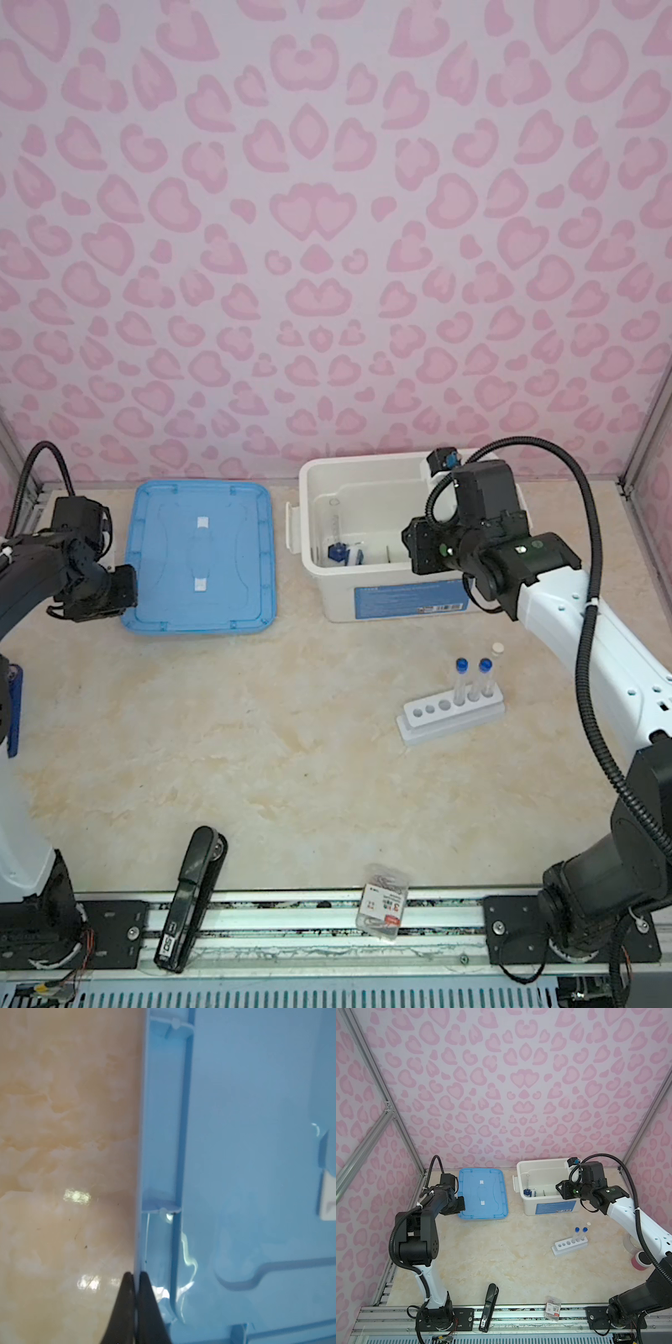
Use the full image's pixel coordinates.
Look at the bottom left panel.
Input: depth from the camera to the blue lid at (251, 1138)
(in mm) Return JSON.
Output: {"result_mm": 135}
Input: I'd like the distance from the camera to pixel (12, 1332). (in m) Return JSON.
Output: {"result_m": 0.123}
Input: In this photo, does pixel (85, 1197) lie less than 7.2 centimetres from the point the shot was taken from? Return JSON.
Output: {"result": false}
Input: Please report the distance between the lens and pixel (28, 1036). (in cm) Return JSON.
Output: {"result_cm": 10.6}
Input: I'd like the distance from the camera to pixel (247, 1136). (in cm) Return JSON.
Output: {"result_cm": 13.4}
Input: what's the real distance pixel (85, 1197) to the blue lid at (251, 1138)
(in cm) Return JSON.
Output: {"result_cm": 11.8}
